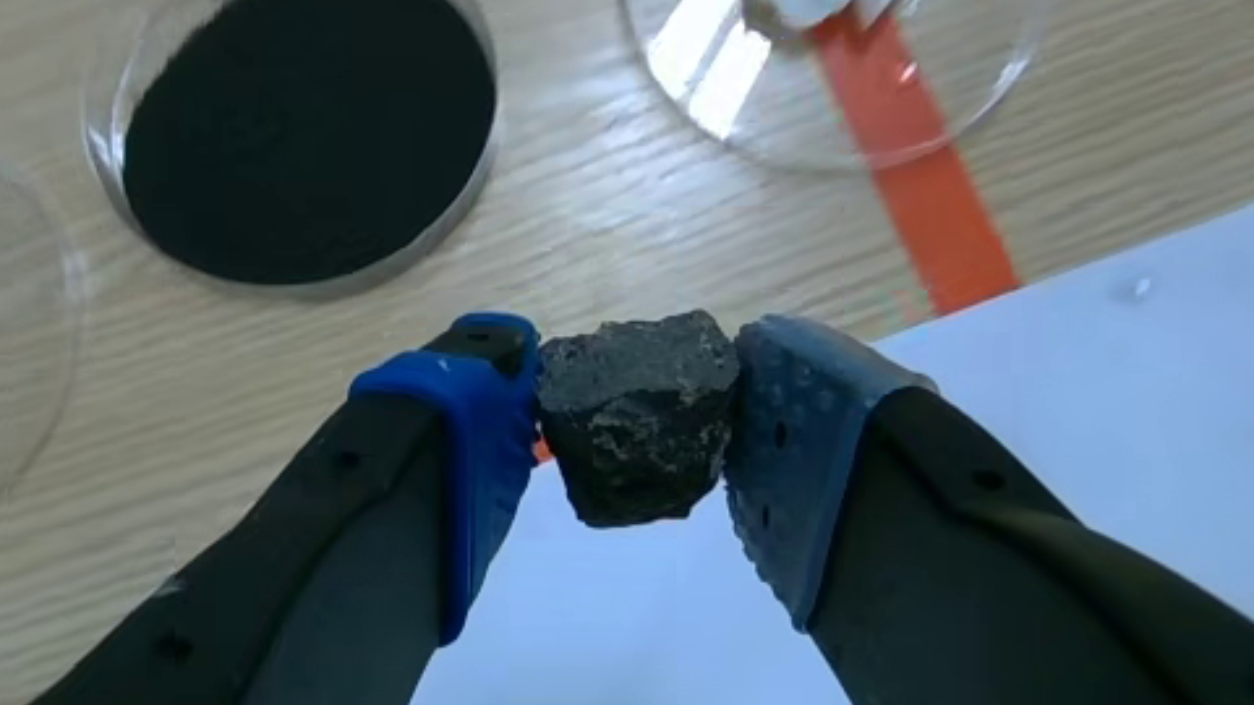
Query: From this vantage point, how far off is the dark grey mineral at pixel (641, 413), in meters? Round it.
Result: 0.13 meters
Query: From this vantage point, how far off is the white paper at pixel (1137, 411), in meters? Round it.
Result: 0.21 meters
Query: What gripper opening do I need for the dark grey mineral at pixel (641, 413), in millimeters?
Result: 24 millimeters
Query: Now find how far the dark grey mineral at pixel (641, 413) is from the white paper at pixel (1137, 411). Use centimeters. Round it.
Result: 14 centimeters
